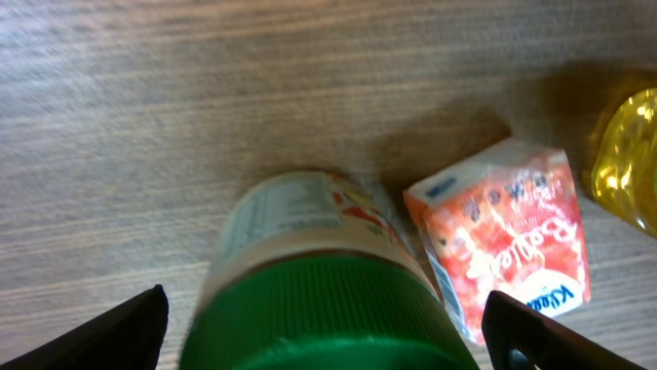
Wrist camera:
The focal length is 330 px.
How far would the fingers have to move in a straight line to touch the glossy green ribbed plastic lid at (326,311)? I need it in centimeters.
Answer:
4cm
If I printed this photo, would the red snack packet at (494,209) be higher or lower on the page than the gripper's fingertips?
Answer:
higher
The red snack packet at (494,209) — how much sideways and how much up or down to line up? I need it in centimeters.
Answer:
right by 6cm, then up by 2cm
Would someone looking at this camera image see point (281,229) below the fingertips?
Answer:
no
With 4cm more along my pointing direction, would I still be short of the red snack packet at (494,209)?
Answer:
no
